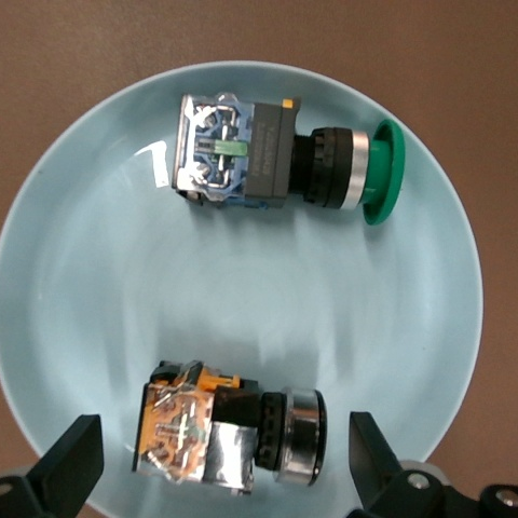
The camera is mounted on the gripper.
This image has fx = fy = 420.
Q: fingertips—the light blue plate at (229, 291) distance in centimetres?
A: 5.1 cm
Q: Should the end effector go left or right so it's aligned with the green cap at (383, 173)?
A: Right
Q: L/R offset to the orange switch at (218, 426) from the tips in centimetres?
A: 0.2 cm to the left
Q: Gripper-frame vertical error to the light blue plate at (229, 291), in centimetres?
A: 5.0 cm up
